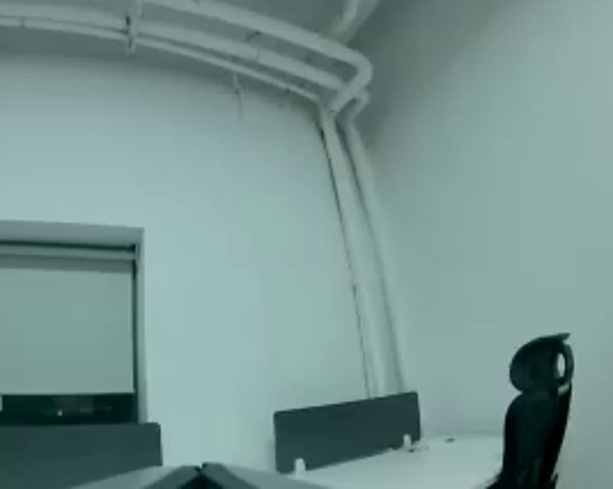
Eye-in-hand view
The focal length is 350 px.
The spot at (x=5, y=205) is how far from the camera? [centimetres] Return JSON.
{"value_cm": 102.0}

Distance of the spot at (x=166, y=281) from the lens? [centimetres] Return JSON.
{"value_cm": 128.3}

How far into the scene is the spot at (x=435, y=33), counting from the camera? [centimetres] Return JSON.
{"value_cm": 202.2}

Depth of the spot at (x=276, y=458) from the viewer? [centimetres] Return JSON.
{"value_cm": 114.1}

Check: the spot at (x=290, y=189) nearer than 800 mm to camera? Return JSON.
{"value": false}

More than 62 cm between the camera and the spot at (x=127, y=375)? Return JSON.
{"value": true}

